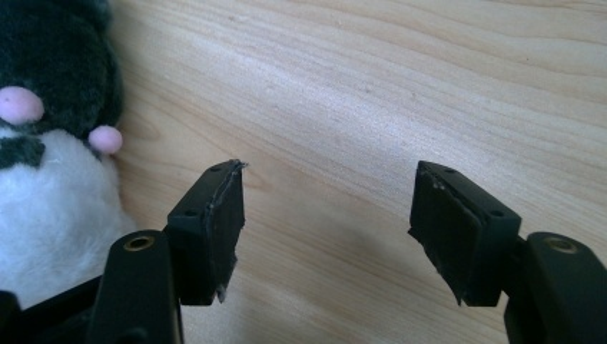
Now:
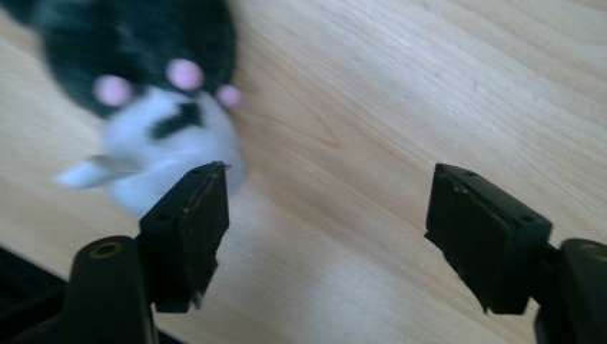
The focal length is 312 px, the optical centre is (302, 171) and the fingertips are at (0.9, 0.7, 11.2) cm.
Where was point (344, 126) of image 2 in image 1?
[268, 163]
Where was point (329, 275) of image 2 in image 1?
out of view
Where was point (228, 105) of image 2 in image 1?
[103, 149]
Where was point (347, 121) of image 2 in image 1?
[271, 156]
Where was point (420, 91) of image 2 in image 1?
[351, 110]
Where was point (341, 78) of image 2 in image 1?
[257, 109]
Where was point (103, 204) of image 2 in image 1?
out of view
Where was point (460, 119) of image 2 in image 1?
[406, 135]
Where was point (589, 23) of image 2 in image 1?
[518, 19]
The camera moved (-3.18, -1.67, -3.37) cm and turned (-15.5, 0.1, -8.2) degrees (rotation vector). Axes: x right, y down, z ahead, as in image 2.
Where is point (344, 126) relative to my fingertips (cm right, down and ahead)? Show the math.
Same point in image 1: (268, 163)
Lens distortion: small
Without the rotation = (268, 163) rotated by (15.5, -0.1, 8.2) degrees = (274, 71)
Parallax in x = 274 − 344 = -70 px
Pixels from centre = 274 − 302 = -28 px
Depth = (focal length × move right − pixels from centre × move ahead) / parallax = (312 × (-3.18) − (-28) × (-3.37)) / (-70) = (-992.16 − 94.36) / (-70) = -1086.52 / (-70) = 15.5 cm
Right of the camera = (x − centre x) × depth / focal length = (344 − 302) × 15.5 / 312 = 2.1 cm
Down from the camera = (y − centre y) × depth / focal length = (126 − 171) × 15.5 / 312 = -2.2 cm
From the fingertips = (right, down, depth) − fingertips = (2.1, -2.2, 15.5) − (0.9, 0.7, 11.2) = (1.2, -2.9, 4.3) cm
Between the fingers? no
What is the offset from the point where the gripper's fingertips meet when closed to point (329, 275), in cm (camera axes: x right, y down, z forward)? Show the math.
Same point in image 1: out of view, so can't triangulate
Depth ≈ 16.4 cm
Right of the camera = (x − centre x) × depth / focal length = (329 − 302) × 16.4 / 312 = 1.4 cm
Down from the camera = (y − centre y) × depth / focal length = (275 − 171) × 16.4 / 312 = 5.5 cm
From the fingertips = (right, down, depth) − fingertips = (1.4, 5.5, 16.4) − (0.9, 0.7, 11.2) = (0.5, 4.8, 5.2) cm
Between the fingers? no
